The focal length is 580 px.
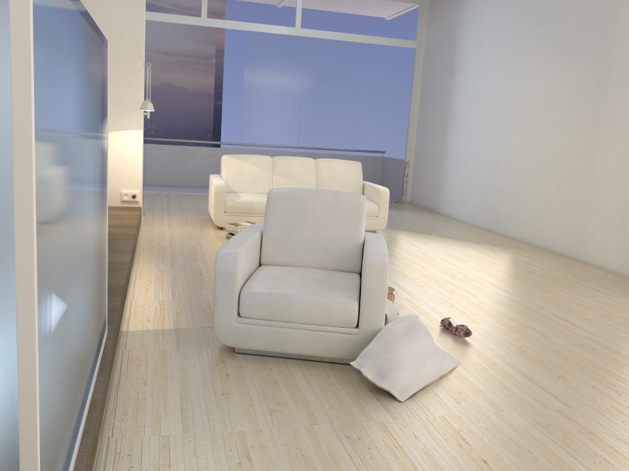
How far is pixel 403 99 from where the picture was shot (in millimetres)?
10346

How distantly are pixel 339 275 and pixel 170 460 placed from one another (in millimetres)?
1582

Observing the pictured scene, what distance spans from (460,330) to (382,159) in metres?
7.07

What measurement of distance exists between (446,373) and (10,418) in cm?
232

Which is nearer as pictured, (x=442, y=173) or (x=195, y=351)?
(x=195, y=351)

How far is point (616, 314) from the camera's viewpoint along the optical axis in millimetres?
4433

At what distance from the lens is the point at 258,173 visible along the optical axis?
7.34 m

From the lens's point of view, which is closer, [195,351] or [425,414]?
[425,414]

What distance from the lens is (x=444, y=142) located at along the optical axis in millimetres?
9418

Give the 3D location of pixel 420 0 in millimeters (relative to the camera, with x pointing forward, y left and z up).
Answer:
(10039, -1823, 4067)

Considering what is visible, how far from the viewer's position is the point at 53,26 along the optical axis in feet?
4.23

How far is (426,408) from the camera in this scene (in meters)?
2.68

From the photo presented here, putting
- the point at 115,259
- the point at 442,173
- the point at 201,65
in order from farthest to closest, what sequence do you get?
the point at 201,65 > the point at 442,173 > the point at 115,259

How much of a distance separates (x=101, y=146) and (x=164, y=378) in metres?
1.14

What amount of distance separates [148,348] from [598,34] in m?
5.62

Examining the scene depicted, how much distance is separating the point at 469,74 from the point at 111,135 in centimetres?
522

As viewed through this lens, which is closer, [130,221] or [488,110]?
[130,221]

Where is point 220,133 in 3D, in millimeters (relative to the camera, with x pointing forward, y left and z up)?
(17350, 2829, 3064)

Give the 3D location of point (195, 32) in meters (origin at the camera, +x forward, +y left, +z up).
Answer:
(15.41, 3.18, 5.42)

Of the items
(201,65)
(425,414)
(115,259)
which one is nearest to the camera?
(425,414)

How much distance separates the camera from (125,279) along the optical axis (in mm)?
3863

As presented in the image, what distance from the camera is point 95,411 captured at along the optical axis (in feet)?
6.95

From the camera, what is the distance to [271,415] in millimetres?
2513
